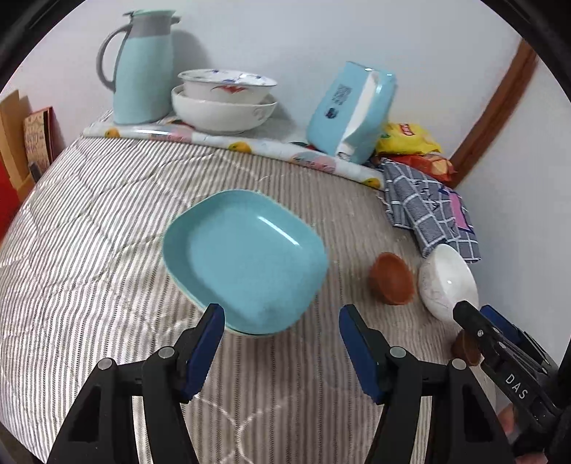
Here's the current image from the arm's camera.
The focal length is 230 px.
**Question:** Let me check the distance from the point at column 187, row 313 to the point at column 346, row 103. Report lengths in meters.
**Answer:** The distance is about 0.39 meters.

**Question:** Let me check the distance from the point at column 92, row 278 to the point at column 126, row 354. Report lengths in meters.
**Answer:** The distance is about 0.09 meters.

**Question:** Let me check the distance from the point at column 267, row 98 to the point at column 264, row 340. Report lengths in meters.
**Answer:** The distance is about 0.39 meters.

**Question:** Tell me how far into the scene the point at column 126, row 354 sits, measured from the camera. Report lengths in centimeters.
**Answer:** Its depth is about 14 centimeters.

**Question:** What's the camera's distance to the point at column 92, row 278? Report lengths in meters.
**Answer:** The depth is 0.17 meters.

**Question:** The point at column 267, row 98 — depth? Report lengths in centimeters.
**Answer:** I'd say 37 centimeters.

